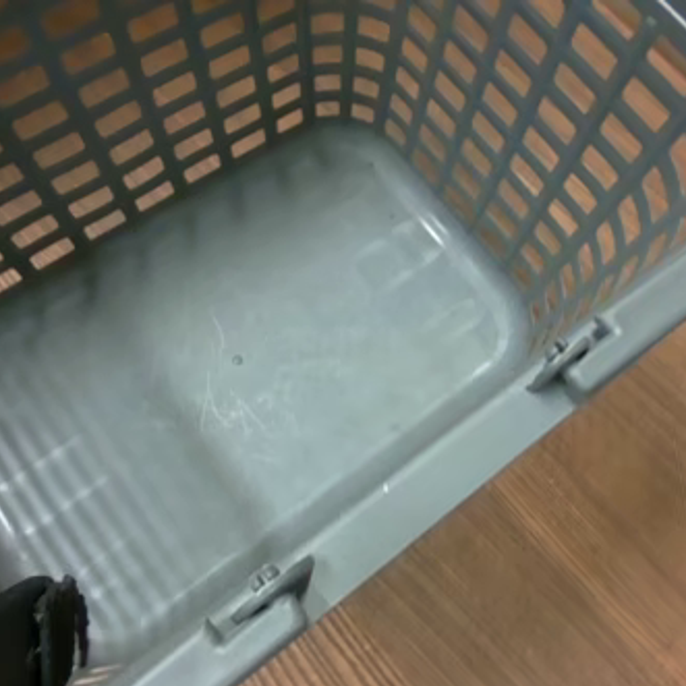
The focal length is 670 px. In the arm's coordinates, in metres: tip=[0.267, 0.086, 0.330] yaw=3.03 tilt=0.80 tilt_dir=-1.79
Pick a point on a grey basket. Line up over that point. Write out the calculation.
Grey basket: pixel (237, 369)
Where the gripper would land: (340, 608)
Offset right in the picture: about -0.073 m
Offset up in the picture: about 0.144 m
Picture right, in the arm's axes = (cos(yaw), sin(yaw)) = (cos(3.03), sin(3.03)) = (-0.994, 0.111)
Picture up, in the arm's axes = (-sin(yaw), cos(yaw)) = (-0.111, -0.994)
Move = offset right * picture right + offset up * picture up = -0.073 * (-0.994, 0.111) + 0.144 * (-0.111, -0.994) = (0.057, -0.151) m
New position = tip + move = (0.267, 0.086) + (0.057, -0.151) = (0.324, -0.065) m
Length of the move = sqrt(0.057^2 + (-0.151)^2) = 0.161 m
Lined up before moving (within 0.02 m)? 0.161 >= 0.02, so no
